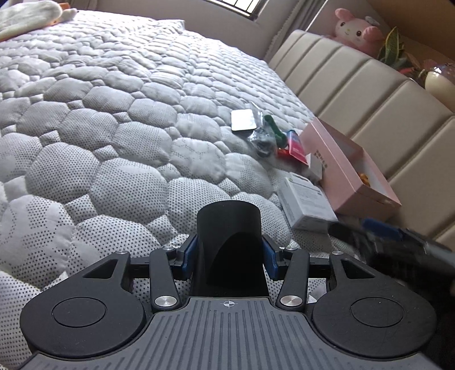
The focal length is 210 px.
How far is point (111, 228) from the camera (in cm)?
14.3
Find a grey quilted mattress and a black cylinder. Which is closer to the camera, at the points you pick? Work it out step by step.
Grey quilted mattress: at (99, 128), depth ≈ 20.5 cm
Black cylinder: at (229, 227), depth ≈ 12.0 cm
Compare the depths: 12.0 < 20.5
Closer to the camera: black cylinder
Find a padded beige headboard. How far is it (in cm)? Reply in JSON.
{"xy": [370, 94], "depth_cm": 49.5}
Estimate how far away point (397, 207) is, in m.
0.344
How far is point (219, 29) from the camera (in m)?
1.643
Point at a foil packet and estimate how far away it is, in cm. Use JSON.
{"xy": [243, 123], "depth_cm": 33.7}
